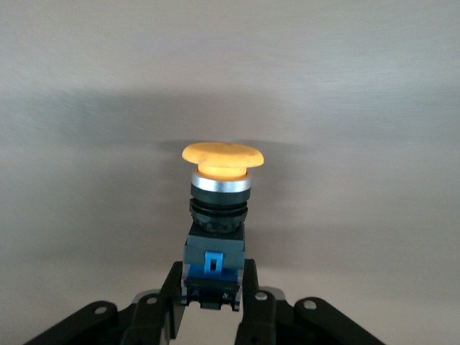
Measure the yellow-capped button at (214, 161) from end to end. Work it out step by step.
Real size ≈ 3.6 cm
Opposite edges: (188, 161), (263, 161)
Apparent size = 263 − 188 = 75 px
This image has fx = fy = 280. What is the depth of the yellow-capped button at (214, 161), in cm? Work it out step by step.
Depth = focal length × real size ÷ apparent size = 280 × 3.6 ÷ 75 = 13.4 cm
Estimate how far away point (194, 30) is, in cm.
15.9
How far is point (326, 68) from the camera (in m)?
0.162
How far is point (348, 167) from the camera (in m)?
0.176
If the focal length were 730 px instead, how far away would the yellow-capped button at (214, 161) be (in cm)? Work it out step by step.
Depth = focal length × real size ÷ apparent size = 730 × 3.6 ÷ 75 = 35.0 cm
